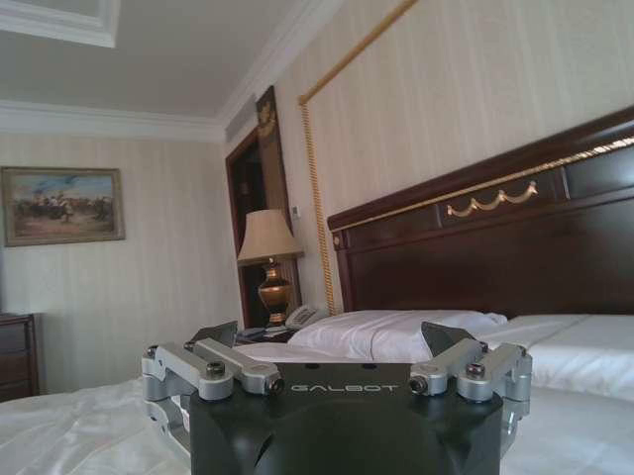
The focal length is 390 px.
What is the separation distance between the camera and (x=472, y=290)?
55.44 inches

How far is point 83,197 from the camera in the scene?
306.2 centimetres

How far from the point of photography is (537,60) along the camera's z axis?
3.893 feet

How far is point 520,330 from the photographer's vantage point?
947 mm

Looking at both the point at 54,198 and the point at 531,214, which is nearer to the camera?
the point at 531,214

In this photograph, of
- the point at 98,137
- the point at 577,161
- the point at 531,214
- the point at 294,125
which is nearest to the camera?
the point at 577,161

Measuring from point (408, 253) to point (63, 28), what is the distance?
93.88 inches

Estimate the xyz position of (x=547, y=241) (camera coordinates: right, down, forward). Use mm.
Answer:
(710, 5, 1166)

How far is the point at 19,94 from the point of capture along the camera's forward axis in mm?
2773

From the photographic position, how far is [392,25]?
1.700m

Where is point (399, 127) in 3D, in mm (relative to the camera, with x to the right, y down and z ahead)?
(382, -498, 1701)

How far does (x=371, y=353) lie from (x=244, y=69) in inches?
96.81

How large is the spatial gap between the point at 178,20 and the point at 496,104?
193.2 cm

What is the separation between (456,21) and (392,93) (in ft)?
1.251

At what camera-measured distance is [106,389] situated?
129.9cm

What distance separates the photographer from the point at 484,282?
136.1 cm

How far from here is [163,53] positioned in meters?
2.583

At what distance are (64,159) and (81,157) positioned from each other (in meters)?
0.119

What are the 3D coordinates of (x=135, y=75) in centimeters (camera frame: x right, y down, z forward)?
(-127.9, -119.0, 277.6)

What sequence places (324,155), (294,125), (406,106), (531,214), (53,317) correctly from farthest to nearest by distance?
(53,317) > (294,125) > (324,155) > (406,106) > (531,214)

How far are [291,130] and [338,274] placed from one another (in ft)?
3.517

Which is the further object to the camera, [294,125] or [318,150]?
[294,125]
